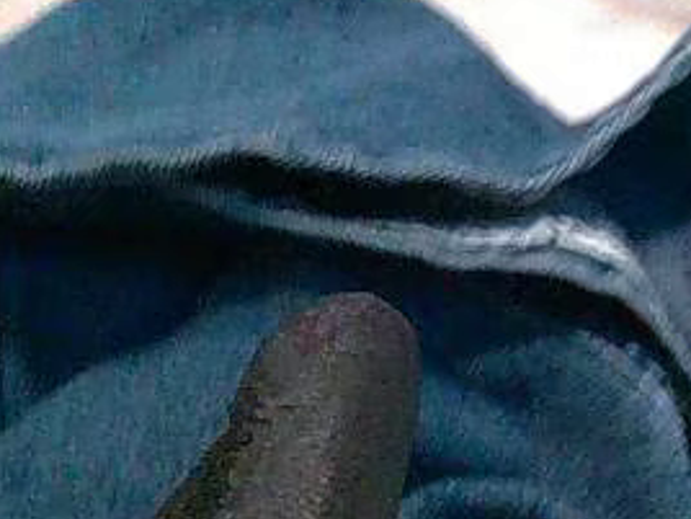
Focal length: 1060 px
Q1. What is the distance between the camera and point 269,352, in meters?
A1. About 0.089 meters

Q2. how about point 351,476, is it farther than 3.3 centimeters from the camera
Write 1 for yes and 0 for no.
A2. 1

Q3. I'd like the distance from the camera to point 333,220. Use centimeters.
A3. About 13.8 centimeters

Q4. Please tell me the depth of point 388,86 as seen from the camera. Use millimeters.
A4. About 179 millimeters

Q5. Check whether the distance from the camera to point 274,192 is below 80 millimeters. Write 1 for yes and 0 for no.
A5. 0

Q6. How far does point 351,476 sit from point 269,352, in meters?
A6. About 0.020 meters

